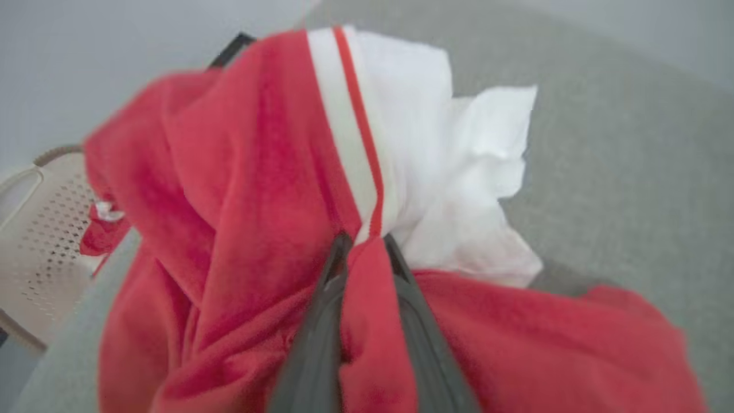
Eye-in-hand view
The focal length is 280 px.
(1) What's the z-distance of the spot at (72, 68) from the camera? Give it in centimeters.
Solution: About 38.5 cm.
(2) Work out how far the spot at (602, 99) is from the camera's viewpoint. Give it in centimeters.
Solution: About 19.5 cm.
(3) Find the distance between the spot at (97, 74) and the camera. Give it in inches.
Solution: About 16.4 in.
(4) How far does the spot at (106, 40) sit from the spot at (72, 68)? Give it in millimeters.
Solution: About 65 mm.
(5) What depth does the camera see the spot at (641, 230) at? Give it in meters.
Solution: About 0.157 m.
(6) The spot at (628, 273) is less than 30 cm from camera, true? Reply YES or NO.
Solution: YES.
